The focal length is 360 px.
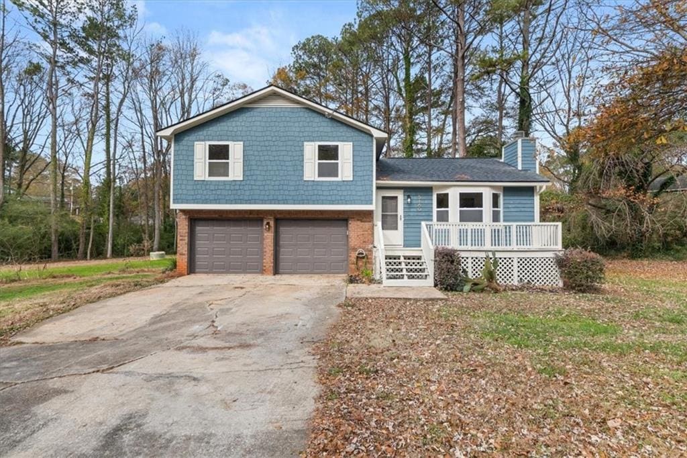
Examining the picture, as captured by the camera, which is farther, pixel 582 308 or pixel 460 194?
pixel 460 194

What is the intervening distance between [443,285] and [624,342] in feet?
14.9

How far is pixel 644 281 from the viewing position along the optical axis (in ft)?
36.0

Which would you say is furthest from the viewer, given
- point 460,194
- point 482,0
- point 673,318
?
point 482,0

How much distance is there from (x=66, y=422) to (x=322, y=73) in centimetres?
2444

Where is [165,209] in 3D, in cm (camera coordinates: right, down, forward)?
(-1305, -145, 2605)

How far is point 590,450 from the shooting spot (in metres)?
2.59

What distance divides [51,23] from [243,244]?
62.8 feet

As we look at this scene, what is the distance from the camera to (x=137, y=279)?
36.7 feet

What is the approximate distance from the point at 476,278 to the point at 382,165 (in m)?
6.01

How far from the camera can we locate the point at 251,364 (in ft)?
14.5

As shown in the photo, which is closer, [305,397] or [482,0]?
[305,397]

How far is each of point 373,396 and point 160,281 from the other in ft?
31.1

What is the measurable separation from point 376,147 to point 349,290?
5.49 m

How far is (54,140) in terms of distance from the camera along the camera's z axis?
20734mm

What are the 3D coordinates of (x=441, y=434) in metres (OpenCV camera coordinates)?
(0.78, 1.63, 2.83)

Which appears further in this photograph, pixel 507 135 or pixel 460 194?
pixel 507 135

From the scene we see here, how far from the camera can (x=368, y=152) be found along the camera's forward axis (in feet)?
39.0

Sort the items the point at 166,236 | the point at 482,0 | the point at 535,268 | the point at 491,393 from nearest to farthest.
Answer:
the point at 491,393, the point at 535,268, the point at 482,0, the point at 166,236

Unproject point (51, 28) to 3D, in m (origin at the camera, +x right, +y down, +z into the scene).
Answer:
(-16.40, -11.26, 20.00)

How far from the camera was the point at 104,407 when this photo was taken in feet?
11.1

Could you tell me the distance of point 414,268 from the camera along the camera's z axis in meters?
10.6

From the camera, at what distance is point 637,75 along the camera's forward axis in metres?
4.61
